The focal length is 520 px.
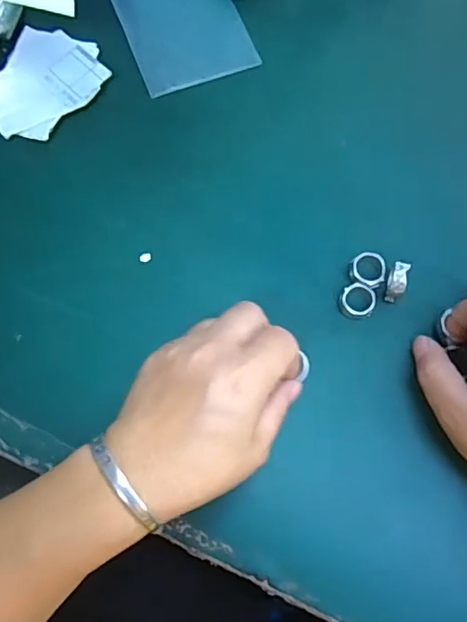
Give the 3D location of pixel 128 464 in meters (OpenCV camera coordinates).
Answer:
(-0.048, 0.070, 0.230)

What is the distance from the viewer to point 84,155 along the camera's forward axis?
346 millimetres

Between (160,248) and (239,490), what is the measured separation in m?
0.15

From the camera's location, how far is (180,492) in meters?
0.23

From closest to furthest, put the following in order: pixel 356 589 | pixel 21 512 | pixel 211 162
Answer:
pixel 21 512, pixel 356 589, pixel 211 162

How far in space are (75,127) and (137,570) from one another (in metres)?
0.33

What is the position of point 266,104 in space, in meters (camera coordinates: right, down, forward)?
(0.022, -0.135, 0.363)

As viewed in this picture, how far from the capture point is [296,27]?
0.38 metres

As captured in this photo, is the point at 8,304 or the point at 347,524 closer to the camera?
the point at 347,524

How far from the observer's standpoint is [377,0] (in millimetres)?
390

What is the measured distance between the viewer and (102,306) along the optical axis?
1.050ft

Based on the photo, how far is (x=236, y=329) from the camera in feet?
0.87

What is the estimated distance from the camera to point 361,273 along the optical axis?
1.065 ft

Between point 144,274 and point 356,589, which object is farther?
point 144,274

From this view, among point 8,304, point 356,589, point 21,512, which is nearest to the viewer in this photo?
point 21,512

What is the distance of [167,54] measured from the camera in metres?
0.37

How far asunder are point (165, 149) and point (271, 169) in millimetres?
70

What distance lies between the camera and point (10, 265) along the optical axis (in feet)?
1.07

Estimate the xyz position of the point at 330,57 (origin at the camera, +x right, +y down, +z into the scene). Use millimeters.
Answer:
(66, -170, 374)

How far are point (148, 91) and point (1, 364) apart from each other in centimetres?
20.2

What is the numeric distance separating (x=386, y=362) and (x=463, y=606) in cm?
14.3

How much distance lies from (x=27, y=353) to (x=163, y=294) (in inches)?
3.47

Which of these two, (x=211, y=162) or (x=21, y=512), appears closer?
(x=21, y=512)
